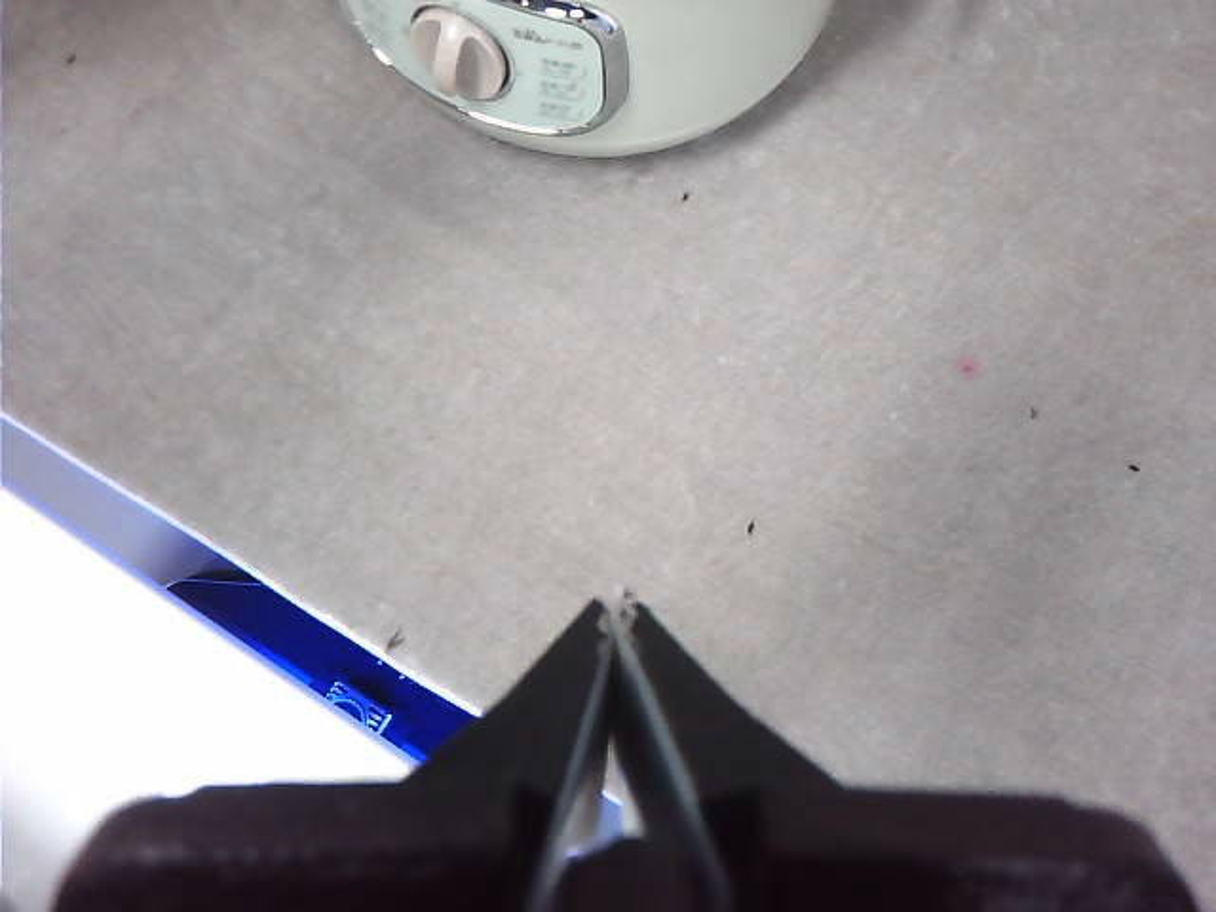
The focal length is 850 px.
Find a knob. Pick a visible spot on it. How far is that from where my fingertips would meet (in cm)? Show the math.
Where the fingertips would meet: pixel (622, 618), depth ≈ 13.4 cm
Knob: pixel (462, 56), depth ≈ 32.3 cm
Ahead = object depth − fingertip depth = 32.3 − 13.4 = 18.9 cm
Right of the fingertips ≈ -6.0 cm
Down from the fingertips ≈ -17.5 cm
Total distance = √(ahead² + right² + down²) = √(18.9² + (-6.0)² + (-17.5)²) = 26.4 cm
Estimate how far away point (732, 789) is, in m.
0.077
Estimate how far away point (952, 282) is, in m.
0.426
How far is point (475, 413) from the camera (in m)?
0.393
